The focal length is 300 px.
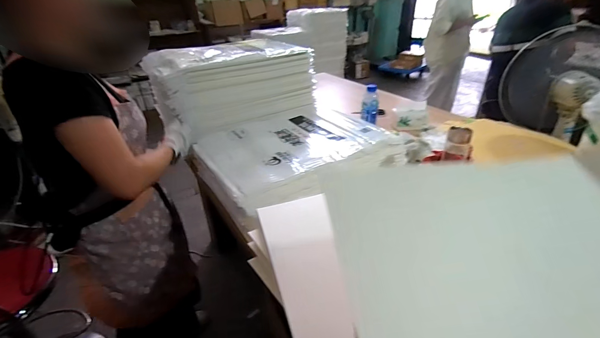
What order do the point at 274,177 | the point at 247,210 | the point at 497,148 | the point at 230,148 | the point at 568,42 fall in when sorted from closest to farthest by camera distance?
the point at 247,210 → the point at 274,177 → the point at 230,148 → the point at 497,148 → the point at 568,42

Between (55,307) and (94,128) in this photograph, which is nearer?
(94,128)

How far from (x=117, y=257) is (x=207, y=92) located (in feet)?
2.06

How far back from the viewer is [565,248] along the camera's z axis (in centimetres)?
47.1

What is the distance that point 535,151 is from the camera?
1.20 m

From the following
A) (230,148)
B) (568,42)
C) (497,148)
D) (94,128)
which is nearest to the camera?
(94,128)

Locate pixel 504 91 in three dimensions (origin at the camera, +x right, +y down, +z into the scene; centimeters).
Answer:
(91.3, -34.3, 134.3)

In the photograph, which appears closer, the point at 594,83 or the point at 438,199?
the point at 438,199

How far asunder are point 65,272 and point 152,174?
73.5 cm

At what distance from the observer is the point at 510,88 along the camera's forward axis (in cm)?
132.2

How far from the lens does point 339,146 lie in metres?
1.01

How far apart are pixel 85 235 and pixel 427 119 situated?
1.31 meters

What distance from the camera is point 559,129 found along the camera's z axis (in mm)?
1233

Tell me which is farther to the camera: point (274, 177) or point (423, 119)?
point (423, 119)

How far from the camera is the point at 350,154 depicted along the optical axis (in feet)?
3.13

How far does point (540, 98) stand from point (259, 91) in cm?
117.9

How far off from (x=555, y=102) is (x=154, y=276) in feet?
5.24

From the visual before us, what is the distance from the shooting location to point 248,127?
1.16 metres

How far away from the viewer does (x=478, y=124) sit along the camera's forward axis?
1331mm

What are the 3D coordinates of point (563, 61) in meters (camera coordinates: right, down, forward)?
(1.427, -0.581, 1.629)

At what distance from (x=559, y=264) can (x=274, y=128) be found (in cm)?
90.0

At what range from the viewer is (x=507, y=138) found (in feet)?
4.16

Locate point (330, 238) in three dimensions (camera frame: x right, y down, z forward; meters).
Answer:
(0.066, 0.152, 0.663)
